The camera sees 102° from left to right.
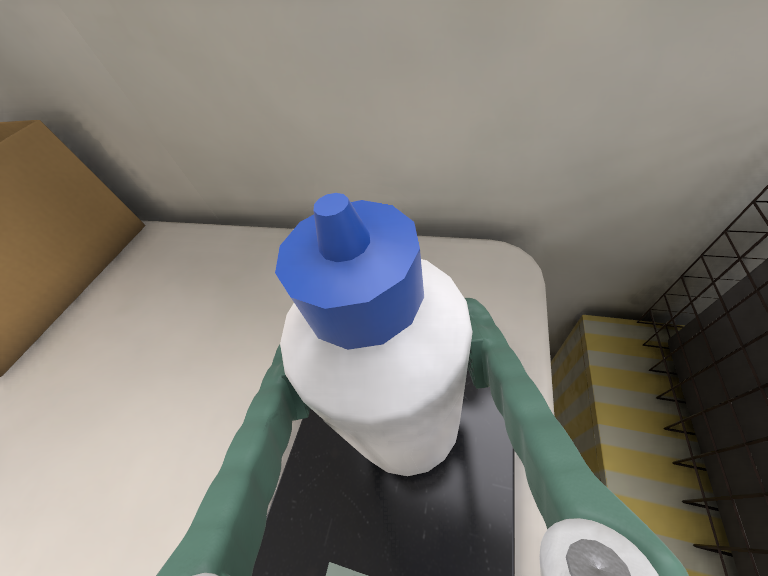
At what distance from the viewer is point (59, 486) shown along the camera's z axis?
0.281 m

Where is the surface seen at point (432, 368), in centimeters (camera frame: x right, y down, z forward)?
(1.7, 2.7, 10.6)

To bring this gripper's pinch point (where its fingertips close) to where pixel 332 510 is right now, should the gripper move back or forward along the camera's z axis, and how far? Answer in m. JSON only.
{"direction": "forward", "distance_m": 0.049}

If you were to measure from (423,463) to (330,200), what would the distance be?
0.541 ft

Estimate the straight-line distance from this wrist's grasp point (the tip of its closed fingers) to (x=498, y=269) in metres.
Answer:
0.222

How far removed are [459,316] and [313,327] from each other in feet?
0.181

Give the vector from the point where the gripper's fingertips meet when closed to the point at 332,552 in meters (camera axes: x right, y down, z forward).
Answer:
(-0.035, 0.147, 0.035)

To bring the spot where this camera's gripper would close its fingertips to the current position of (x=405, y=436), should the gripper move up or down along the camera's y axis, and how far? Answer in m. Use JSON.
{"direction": "down", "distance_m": 0.030}

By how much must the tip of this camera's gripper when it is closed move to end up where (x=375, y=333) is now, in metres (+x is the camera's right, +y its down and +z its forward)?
(-0.003, -0.016, -0.080)

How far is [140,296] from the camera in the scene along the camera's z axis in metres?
0.412

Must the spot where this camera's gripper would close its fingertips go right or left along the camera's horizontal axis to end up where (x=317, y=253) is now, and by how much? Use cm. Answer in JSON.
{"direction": "left", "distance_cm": 2.0}

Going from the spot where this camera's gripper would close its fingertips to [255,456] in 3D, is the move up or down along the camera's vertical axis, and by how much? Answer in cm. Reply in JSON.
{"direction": "down", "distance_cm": 2.4}

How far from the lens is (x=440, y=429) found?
144mm

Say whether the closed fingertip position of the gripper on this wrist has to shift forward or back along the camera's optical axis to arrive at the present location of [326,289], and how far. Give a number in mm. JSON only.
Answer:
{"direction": "back", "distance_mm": 90}

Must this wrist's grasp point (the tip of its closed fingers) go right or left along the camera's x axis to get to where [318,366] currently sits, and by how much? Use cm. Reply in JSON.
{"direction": "left", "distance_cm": 2.3}

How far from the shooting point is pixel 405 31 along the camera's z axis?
25.7 centimetres

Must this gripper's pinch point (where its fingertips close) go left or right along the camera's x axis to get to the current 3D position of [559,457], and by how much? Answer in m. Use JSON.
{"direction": "right", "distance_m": 0.043}

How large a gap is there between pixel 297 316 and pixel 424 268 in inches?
2.13

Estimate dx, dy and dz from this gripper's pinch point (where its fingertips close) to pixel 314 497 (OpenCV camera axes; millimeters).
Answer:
(-52, 124, 55)

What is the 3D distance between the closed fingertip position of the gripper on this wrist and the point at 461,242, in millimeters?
244
